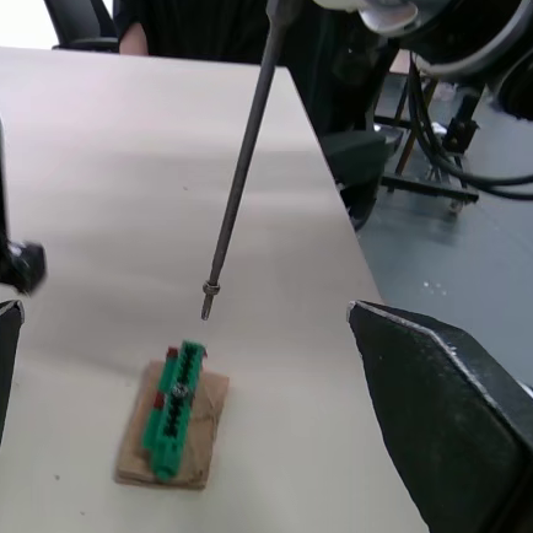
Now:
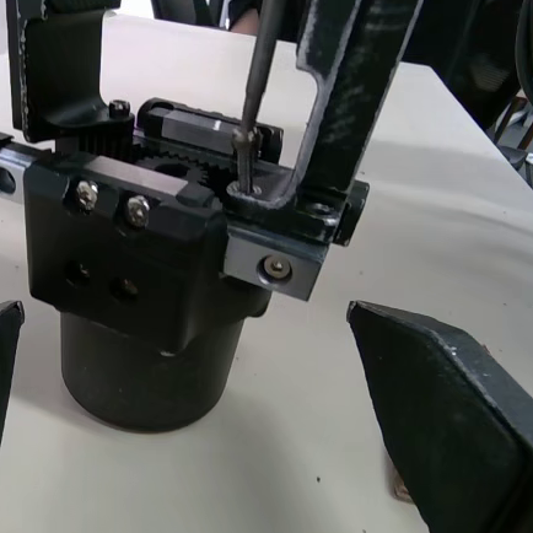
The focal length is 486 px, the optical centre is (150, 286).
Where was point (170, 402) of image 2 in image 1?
out of view
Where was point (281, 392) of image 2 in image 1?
[46, 410]
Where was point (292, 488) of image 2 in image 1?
[32, 489]
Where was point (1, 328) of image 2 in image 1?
on the gripper
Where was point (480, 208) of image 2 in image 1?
[279, 214]
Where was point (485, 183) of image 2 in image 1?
[293, 189]
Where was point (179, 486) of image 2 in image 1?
out of view
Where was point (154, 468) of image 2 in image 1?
out of view
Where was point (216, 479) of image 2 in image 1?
out of view
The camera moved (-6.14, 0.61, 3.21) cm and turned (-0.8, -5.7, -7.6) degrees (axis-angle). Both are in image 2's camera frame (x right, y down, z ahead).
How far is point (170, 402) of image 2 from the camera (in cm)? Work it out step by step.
Match in image 1: out of view, so can't triangulate
Estimated depth ≈ 11.6 cm
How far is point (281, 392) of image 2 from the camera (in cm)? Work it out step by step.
Match in image 1: (46, 410)
Lens distortion: small
Corrected for the turn = (46, 410) rotated by (0.8, 5.7, 7.6) degrees = (81, 389)
Shift in x = 81 − 281 = -200 px
Pixels from centre = 81 − 150 = -69 px
Depth = (focal length × move right − pixels from centre × move ahead) ÷ shift = (486 × (-6.14) − (-69) × 3.21) ÷ (-200) = (-2984.04 − (-221.49)) ÷ (-200) = -2762.55 ÷ (-200) = 13.8 cm
